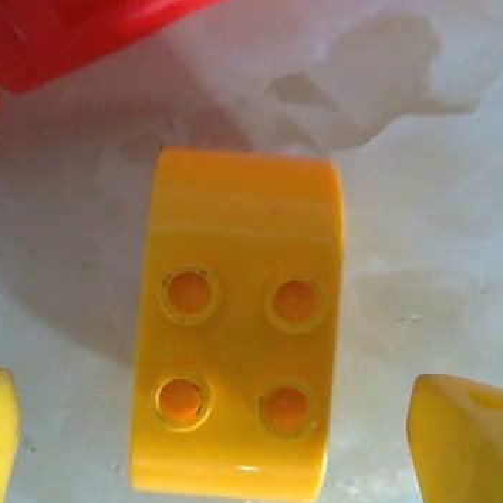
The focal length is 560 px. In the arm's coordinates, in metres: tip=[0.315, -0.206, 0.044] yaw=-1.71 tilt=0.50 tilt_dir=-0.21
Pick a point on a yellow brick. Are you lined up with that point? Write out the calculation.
Yellow brick: pixel (238, 334)
Spot straight below the gripper: (214, 400)
Offset right in the picture ≈ 0.003 m
Offset up in the picture ≈ 0.013 m
Picture right, in the arm's axes = (cos(yaw), sin(yaw)) = (cos(-1.71), sin(-1.71)) = (-0.139, -0.990)
Picture up, in the arm's axes = (-sin(yaw), cos(yaw)) = (0.990, -0.139)
Move = offset right × picture right + offset up × picture up = 0.003 × (-0.139, -0.990) + 0.013 × (0.990, -0.139) = (0.012, -0.005) m
New position = tip + move = (0.315, -0.206) + (0.012, -0.005) = (0.327, -0.211) m
Distance to move = √(0.012² + (-0.005)²) = 0.013 m
Lined up (within 0.02 m)? 0.013 < 0.02, so yes
